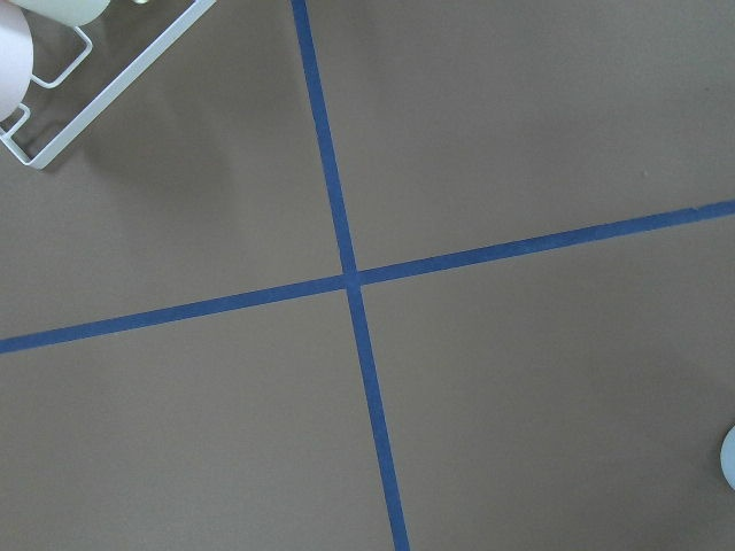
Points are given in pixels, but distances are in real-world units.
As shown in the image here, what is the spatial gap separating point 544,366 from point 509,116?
0.561 ft

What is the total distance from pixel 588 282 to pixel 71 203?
0.362 m

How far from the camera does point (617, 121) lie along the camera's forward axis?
35.8cm

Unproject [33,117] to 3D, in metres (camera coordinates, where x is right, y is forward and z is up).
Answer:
(-0.237, 0.377, 0.114)

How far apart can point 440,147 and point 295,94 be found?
0.350ft

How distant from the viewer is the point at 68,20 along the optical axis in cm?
29.4

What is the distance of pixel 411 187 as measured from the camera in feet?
1.198

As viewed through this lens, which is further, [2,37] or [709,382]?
[709,382]

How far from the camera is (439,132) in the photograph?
1.196 feet

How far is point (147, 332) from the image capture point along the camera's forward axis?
0.374 m

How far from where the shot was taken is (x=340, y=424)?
366 mm

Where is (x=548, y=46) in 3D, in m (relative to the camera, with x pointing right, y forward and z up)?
(0.122, 0.361, 0.157)

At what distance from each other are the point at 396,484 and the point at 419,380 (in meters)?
0.073

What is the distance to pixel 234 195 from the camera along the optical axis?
37.1 centimetres

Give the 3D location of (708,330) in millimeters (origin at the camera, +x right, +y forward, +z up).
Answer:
(226, 353, -34)

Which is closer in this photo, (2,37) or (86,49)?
(2,37)

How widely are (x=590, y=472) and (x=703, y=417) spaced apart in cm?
8.3

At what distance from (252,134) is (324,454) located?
226mm

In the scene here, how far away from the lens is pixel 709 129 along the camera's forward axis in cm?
35.5

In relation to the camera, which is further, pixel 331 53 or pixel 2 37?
pixel 331 53

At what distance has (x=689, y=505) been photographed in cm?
35.3
